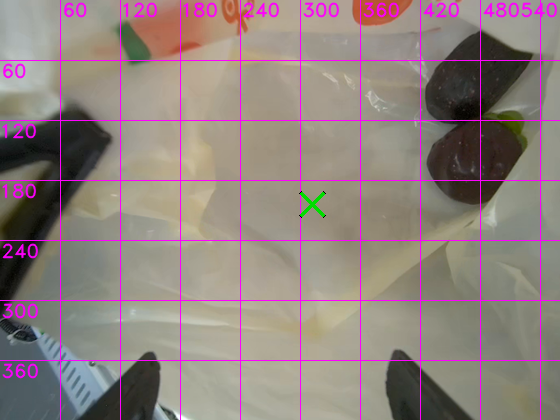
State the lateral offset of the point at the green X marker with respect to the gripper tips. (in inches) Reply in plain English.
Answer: Roughly 1.6 in right.
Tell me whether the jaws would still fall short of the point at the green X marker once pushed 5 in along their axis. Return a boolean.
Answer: true
